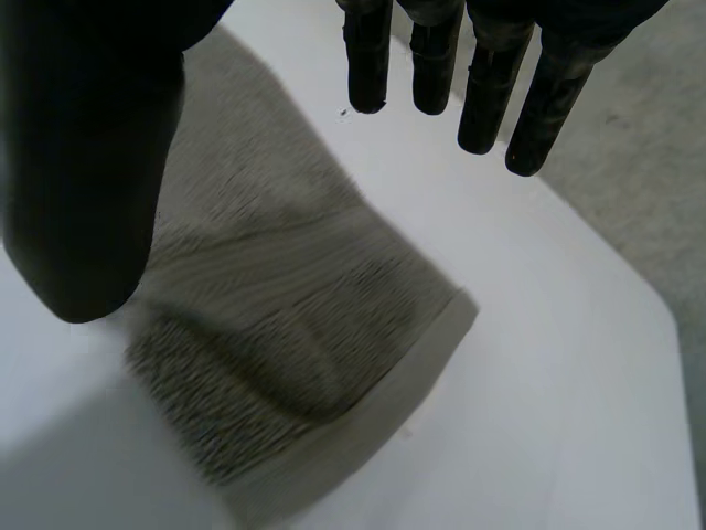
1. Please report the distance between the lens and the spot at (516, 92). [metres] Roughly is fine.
Approximately 0.57 m.
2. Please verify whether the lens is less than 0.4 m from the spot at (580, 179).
No.
